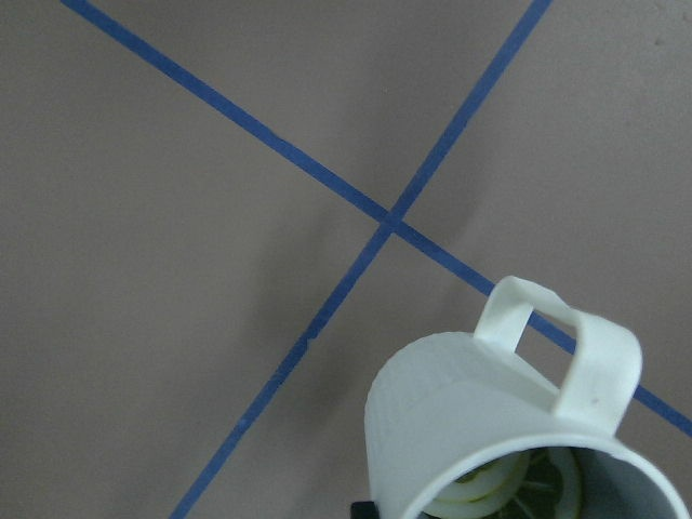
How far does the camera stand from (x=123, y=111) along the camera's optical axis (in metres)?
0.332

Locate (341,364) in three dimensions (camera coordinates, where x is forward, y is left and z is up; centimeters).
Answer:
(36.1, 0.4, -7.3)

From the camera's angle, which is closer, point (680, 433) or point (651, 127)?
point (651, 127)

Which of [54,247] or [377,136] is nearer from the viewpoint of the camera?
[377,136]

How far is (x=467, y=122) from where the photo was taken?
325 mm

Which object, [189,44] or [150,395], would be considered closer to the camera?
[189,44]

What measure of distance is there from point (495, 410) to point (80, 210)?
0.314 m

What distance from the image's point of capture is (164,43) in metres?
0.323

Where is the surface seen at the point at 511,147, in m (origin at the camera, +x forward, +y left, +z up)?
(0.327, -0.108, 0.075)

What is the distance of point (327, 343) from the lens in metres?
0.358

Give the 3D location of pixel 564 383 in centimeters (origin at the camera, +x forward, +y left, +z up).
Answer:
(14.9, -6.5, -3.6)

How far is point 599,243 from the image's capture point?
1.105 ft

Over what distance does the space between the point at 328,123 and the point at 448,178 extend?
3.42 inches

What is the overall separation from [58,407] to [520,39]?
0.412 m

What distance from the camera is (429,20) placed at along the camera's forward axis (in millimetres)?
314

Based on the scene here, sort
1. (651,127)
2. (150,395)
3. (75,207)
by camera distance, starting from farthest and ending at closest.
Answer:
(150,395) > (75,207) > (651,127)

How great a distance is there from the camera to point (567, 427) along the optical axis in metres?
0.137

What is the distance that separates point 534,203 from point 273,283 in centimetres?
18.5

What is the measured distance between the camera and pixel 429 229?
340 millimetres

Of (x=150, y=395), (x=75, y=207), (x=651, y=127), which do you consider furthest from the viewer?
(x=150, y=395)

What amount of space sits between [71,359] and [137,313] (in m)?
0.063

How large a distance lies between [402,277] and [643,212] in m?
0.164

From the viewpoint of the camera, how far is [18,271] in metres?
0.356
